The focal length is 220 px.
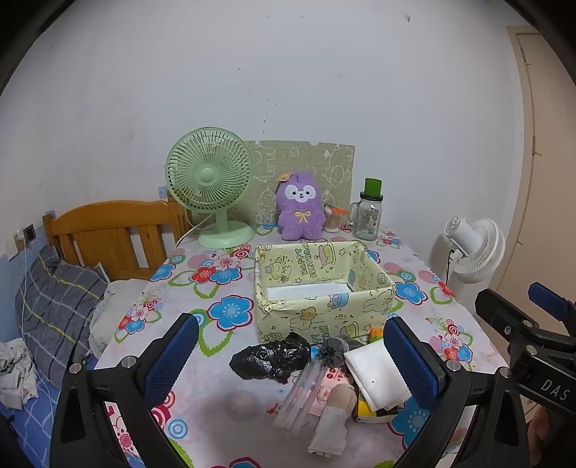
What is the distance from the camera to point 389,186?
733 millimetres

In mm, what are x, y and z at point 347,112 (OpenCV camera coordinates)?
(189, -458, 609)

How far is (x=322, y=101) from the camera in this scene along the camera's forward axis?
0.59 m

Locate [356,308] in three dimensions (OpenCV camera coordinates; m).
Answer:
(0.091, 0.078, 0.287)

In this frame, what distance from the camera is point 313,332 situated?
0.963 ft

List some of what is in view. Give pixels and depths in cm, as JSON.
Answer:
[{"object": "crumpled black bag", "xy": [270, 360], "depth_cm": 25.0}, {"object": "green lid", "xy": [372, 187], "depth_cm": 59.6}, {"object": "purple plush toy", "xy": [298, 207], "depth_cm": 62.8}, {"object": "green desk fan", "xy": [211, 183], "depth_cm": 47.1}, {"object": "wooden headboard", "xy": [115, 234], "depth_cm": 70.1}, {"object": "beige sock", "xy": [334, 417], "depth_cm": 19.2}]

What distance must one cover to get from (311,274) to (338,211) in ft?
0.99

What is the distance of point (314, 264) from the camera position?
419 mm

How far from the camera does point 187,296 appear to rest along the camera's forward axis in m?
0.41

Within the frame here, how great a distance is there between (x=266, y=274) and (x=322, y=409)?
10.21 inches

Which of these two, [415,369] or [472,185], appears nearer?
[415,369]

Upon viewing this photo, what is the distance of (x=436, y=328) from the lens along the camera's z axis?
1.072 feet

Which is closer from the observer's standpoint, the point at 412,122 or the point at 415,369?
the point at 415,369

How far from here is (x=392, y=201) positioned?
2.490ft

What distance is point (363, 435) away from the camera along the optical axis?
18.3cm

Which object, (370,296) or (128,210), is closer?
(370,296)

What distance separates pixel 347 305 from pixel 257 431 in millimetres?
198

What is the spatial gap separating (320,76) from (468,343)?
2.667 feet
